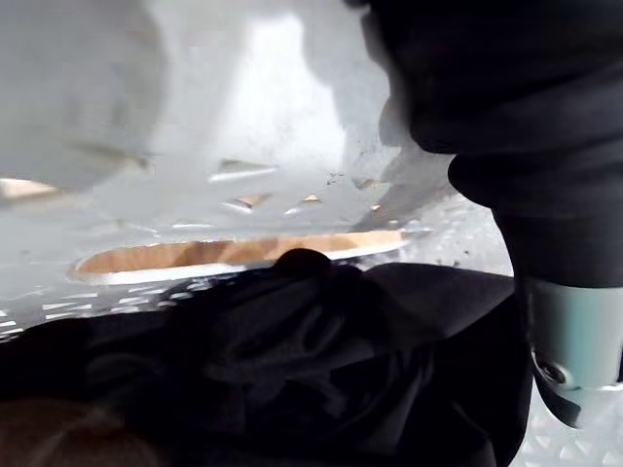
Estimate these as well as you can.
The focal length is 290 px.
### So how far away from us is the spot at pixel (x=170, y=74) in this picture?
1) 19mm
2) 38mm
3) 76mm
2)

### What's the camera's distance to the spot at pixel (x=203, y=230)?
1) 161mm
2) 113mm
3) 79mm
3)

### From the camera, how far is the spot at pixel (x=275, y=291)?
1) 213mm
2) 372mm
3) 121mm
3)

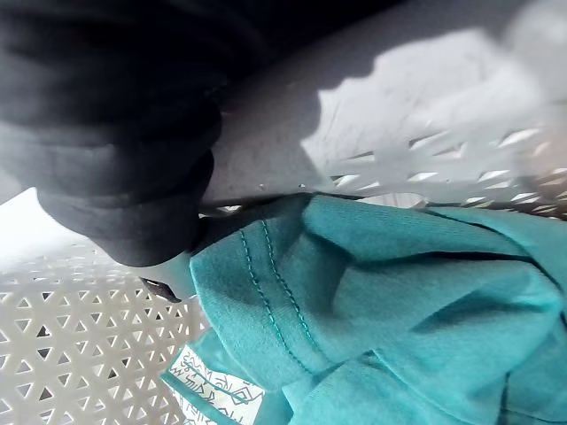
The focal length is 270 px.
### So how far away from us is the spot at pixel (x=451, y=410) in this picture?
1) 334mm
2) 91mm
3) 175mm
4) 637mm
2)

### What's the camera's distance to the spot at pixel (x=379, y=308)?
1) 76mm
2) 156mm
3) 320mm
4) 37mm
1)

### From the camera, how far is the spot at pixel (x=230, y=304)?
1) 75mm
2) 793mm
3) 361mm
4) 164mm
1)

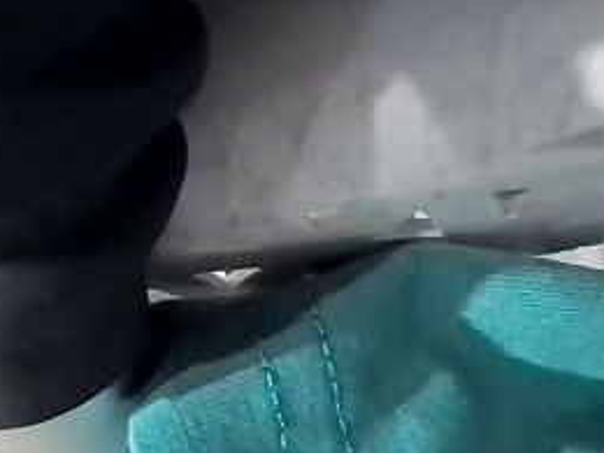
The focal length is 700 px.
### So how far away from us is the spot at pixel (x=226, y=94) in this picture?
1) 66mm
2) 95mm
1)

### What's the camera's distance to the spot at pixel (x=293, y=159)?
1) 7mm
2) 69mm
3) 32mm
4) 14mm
2)

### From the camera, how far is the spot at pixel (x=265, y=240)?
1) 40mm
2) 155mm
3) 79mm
3)

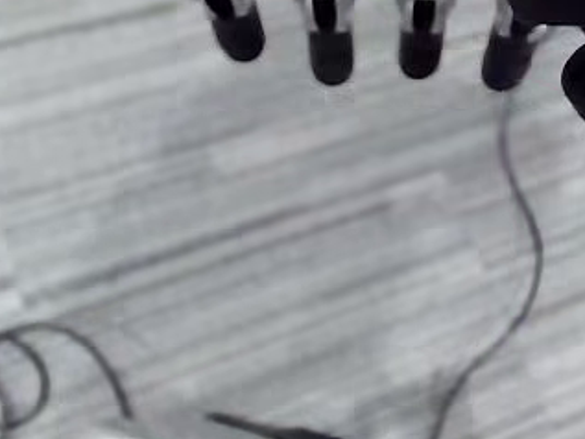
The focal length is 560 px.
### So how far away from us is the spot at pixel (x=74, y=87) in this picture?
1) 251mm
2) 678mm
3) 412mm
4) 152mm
2)

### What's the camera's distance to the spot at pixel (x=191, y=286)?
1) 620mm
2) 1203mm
1)

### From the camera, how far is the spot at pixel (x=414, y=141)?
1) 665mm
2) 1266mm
1)

